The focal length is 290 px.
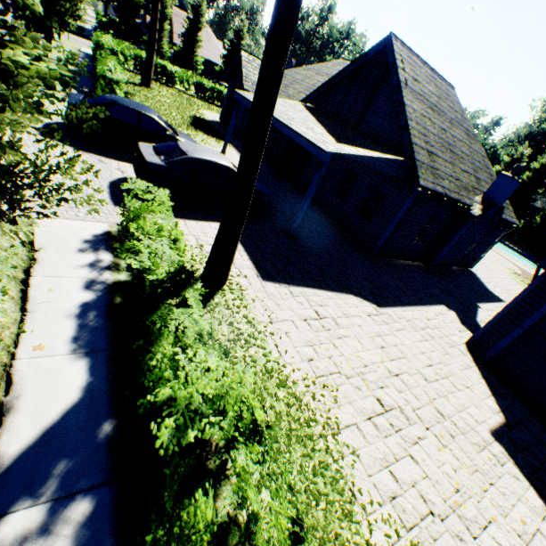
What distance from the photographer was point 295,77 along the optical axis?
21.2 meters

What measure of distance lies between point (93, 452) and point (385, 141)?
13803 mm

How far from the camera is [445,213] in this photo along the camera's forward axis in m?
13.0

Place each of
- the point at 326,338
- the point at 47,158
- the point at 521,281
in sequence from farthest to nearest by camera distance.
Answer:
1. the point at 521,281
2. the point at 326,338
3. the point at 47,158

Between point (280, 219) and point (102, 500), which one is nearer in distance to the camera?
point (102, 500)

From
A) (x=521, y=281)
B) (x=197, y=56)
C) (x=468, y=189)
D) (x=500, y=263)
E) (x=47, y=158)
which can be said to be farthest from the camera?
(x=197, y=56)

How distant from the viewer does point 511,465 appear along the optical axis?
6020mm

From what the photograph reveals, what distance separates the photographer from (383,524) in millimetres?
4095

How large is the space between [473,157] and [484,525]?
1557cm

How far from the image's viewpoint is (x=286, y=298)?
7.49m

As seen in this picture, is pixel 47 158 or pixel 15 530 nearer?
pixel 15 530

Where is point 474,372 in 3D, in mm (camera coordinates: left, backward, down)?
(-5857, -8361, 2897)

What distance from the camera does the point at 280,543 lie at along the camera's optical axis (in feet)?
11.2

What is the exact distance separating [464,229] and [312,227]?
7313 mm

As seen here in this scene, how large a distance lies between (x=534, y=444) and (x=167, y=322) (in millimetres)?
8905

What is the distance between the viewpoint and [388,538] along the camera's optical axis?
13.1 ft

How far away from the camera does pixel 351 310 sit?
8353mm

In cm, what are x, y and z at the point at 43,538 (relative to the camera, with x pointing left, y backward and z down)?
(215, -270, 247)

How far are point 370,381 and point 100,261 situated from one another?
624 centimetres

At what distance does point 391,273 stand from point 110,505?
11.4 m

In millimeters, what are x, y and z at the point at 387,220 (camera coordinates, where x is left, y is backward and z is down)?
(-4878, -12080, -2242)

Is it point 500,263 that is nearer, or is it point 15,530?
point 15,530

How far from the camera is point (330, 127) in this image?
1228cm
